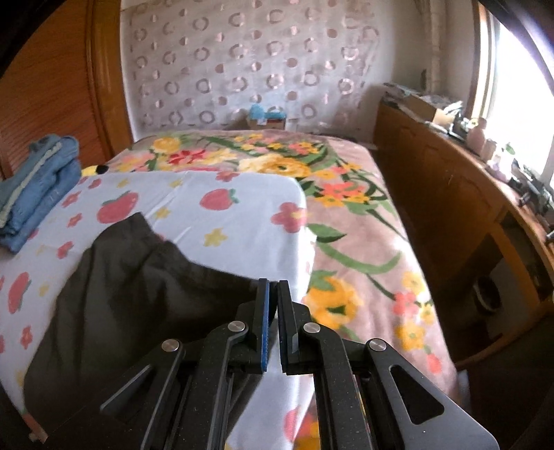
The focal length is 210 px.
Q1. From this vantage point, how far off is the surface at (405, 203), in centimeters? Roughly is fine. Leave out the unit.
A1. 128

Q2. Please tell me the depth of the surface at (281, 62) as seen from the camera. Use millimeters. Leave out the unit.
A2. 1392

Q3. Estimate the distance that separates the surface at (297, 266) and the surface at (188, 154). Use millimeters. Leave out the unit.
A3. 1050

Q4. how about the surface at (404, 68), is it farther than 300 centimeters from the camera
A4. nope

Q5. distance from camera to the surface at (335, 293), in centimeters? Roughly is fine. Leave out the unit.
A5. 47

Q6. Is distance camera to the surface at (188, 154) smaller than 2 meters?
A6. yep

